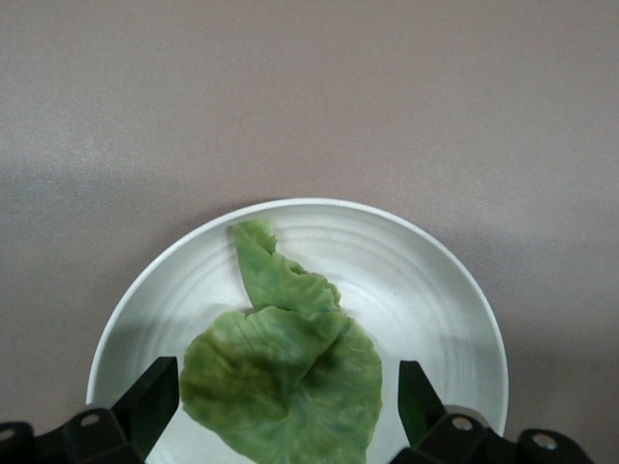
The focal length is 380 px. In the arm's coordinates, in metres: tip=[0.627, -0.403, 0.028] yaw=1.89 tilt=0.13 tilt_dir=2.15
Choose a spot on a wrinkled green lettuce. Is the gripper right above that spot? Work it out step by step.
Wrinkled green lettuce: at (282, 379)
Going straight down, the gripper lands at: (288, 372)
Offset right in the image ≈ -0.003 m
Offset up in the image ≈ -0.003 m
Image right, in the arm's axes = (cos(yaw), sin(yaw)) = (cos(1.89), sin(1.89)) = (-0.314, 0.949)
Image up, in the arm's axes = (-sin(yaw), cos(yaw)) = (-0.949, -0.314)
Move = offset right × image right + offset up × image up = -0.003 × (-0.314, 0.949) + (-0.003) × (-0.949, -0.314) = (0.004, -0.002) m
New position = tip + move = (0.627, -0.403) + (0.004, -0.002) = (0.631, -0.405) m
Distance to move = √(0.004² + (-0.002)²) = 0.004 m
Lined up (within 0.02 m)? 0.004 < 0.02, so yes
